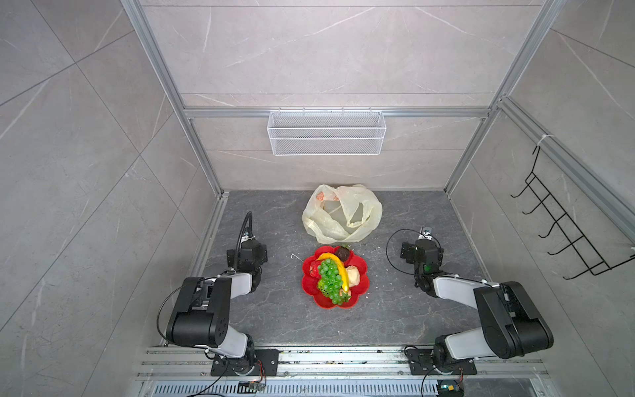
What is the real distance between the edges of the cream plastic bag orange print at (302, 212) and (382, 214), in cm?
33.4
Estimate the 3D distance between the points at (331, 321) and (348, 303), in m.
0.09
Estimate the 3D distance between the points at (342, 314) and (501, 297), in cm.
49.4
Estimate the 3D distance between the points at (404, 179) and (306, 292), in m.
0.74
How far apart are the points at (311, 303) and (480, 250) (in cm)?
78.0
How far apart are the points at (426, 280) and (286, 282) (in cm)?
49.8
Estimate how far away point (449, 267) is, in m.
0.97
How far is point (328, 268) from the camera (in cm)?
81.3
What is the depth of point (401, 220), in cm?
111.4
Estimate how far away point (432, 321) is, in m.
0.84
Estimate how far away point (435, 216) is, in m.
1.13
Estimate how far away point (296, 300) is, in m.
0.88
